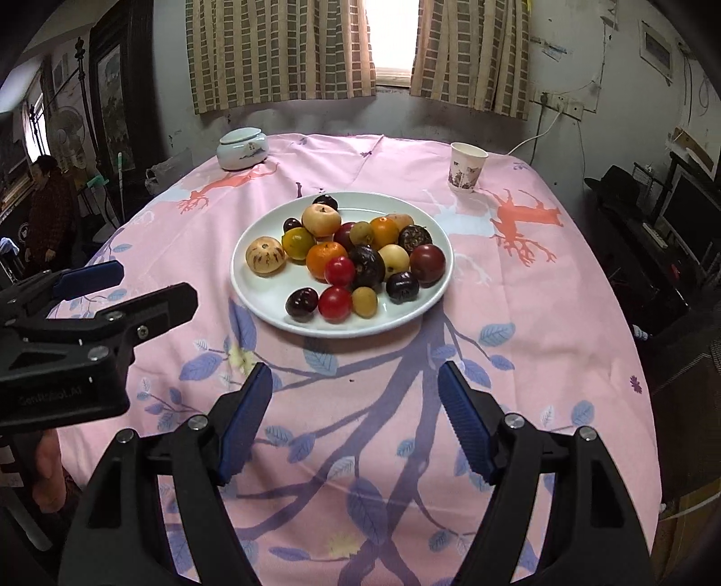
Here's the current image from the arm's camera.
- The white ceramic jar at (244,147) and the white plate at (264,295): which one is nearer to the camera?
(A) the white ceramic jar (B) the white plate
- B
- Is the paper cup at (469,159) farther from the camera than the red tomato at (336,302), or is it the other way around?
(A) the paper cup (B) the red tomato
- A
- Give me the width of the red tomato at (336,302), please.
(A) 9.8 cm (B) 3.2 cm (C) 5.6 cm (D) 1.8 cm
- B
